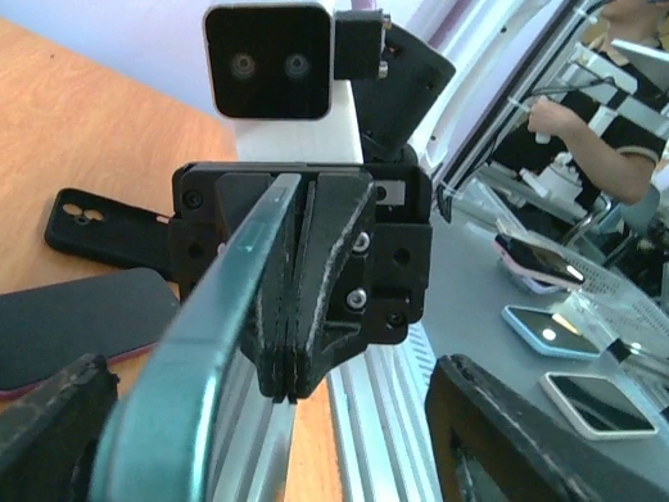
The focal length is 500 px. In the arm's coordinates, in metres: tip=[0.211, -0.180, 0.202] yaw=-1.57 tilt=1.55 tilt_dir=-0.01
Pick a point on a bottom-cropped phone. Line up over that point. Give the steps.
Bottom-cropped phone: pixel (21, 337)
Spot straight below the gripper: below the picture
Offset right in the picture ~ -0.083 m
Offset up in the picture ~ 0.162 m
Picture right, in the arm's axes = (cos(yaw), sin(yaw)) = (cos(-1.57), sin(-1.57)) = (0.001, -1.000)
Picture up, in the arm's axes = (-sin(yaw), cos(yaw)) = (1.000, 0.001)
Move = offset right * picture right + offset up * picture up = -0.083 * (0.001, -1.000) + 0.162 * (1.000, 0.001) = (0.162, 0.083) m
New position = tip + move = (0.211, -0.180) + (0.162, 0.083) = (0.373, -0.097) m
Distance to move = sqrt(0.162**2 + 0.083**2) = 0.182 m
Lined up before the move (within 0.02 m)? 0.182 >= 0.02, so no
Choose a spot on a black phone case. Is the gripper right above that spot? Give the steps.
Black phone case: pixel (91, 227)
Spot straight below the gripper: below the picture
Offset right in the picture ~ -0.084 m
Offset up in the picture ~ 0.294 m
Picture right, in the arm's axes = (cos(yaw), sin(yaw)) = (cos(-1.57), sin(-1.57)) = (0.001, -1.000)
Picture up, in the arm's axes = (-sin(yaw), cos(yaw)) = (1.000, 0.001)
Move = offset right * picture right + offset up * picture up = -0.084 * (0.001, -1.000) + 0.294 * (1.000, 0.001) = (0.294, 0.084) m
New position = tip + move = (0.211, -0.180) + (0.294, 0.084) = (0.505, -0.096) m
Distance to move = sqrt(0.294**2 + 0.084**2) = 0.306 m
Lined up (within 0.02 m)? 0.306 >= 0.02, so no
